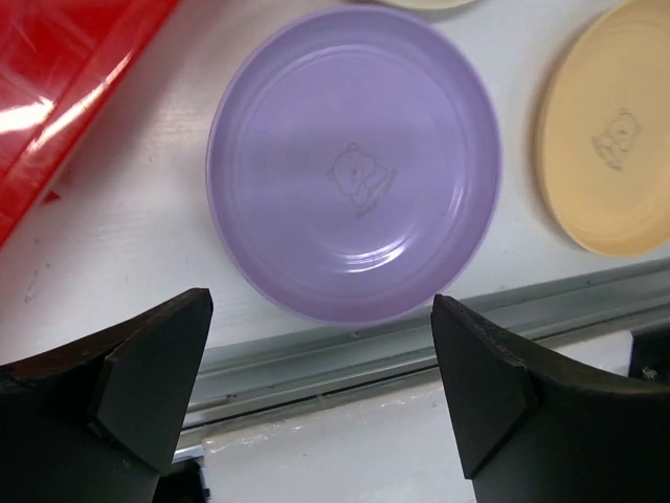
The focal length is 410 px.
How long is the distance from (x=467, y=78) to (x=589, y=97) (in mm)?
119

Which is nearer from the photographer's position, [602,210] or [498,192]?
[498,192]

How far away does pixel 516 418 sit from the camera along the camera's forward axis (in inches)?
3.09

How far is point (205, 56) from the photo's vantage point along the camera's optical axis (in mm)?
240

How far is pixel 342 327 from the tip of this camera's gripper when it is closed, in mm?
166

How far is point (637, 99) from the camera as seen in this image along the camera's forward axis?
33.8cm

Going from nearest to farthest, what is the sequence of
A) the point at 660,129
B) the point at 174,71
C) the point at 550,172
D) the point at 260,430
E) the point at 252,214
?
the point at 174,71, the point at 252,214, the point at 260,430, the point at 550,172, the point at 660,129

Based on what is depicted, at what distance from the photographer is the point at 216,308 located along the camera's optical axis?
27.6 centimetres

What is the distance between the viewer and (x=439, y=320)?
0.449 ft

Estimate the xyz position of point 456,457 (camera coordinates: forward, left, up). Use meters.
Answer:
(0.366, -0.109, -0.181)

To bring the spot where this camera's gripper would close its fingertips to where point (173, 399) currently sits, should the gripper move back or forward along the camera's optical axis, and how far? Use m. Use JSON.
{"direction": "back", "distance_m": 0.030}

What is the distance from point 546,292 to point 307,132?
0.254 metres

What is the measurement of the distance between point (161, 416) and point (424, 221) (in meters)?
0.237

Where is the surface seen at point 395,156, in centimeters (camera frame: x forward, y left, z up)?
(28.9, -4.2, 6.9)

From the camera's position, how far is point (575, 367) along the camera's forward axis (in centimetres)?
8.1

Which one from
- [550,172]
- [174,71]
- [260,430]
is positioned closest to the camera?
[174,71]

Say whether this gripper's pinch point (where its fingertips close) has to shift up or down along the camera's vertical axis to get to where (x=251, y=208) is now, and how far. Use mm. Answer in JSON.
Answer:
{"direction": "up", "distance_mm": 47}

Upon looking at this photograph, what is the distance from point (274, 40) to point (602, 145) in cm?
27.9

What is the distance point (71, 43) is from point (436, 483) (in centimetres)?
42.1

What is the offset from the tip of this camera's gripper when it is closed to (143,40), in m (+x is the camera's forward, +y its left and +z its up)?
(0.015, 0.071, 0.104)

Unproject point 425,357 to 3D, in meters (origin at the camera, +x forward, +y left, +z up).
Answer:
(0.347, -0.076, -0.086)

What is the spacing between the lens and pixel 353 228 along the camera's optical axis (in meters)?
0.292

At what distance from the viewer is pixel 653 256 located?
15.28 inches

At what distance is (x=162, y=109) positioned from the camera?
239 mm

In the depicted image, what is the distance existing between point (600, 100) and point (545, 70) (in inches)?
2.32

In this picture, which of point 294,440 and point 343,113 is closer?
point 343,113

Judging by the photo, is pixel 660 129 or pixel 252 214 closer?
pixel 252 214
